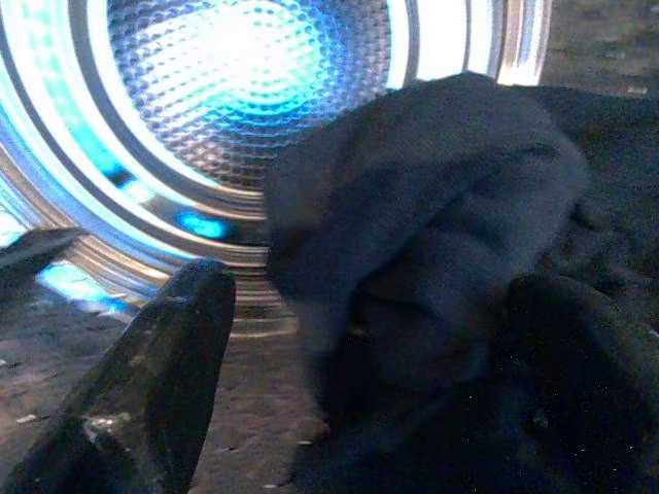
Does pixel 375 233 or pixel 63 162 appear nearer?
pixel 375 233

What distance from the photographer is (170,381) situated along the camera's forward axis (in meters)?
0.06

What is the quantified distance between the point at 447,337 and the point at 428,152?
43 mm

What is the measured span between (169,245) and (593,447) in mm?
450

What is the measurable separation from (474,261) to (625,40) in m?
0.46

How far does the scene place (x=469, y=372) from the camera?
0.10m

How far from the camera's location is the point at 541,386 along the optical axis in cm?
8.3

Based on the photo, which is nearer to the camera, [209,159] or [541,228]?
[541,228]

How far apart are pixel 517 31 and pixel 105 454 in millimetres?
533

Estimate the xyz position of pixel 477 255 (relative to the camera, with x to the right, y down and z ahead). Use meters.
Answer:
(0.033, 0.002, 0.095)

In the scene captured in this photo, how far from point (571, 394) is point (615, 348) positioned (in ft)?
0.04

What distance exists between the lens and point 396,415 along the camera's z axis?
107 millimetres

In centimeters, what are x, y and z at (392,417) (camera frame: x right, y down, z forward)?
(1.5, 4.4, 10.8)

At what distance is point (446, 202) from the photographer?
9.8 cm

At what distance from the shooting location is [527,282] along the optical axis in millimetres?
89

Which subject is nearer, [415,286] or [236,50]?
[415,286]

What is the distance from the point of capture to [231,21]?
0.43m

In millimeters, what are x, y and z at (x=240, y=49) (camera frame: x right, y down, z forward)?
(-97, -204, 436)

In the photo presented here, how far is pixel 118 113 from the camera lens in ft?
1.38

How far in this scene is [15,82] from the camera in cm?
37.1
